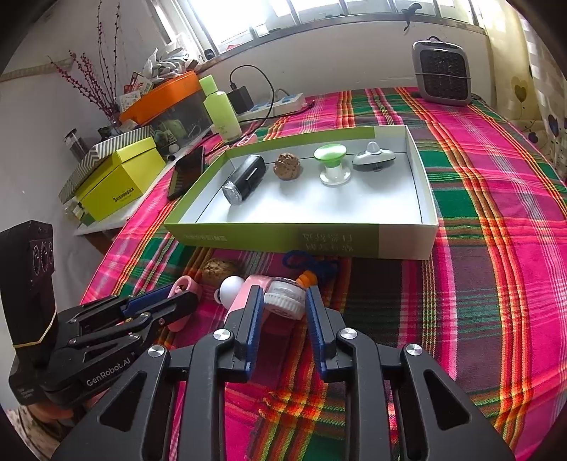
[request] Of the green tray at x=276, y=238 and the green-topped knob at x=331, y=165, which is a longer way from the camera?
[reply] My answer is the green-topped knob.
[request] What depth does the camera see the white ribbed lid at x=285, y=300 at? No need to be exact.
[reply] 12cm from the camera.
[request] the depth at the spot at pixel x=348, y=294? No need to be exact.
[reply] It's about 14cm away.
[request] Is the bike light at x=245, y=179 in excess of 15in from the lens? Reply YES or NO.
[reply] NO.
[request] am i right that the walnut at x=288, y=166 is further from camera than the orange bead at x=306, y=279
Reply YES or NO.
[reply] YES.
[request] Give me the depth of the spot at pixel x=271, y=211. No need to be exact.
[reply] It's 22cm away.
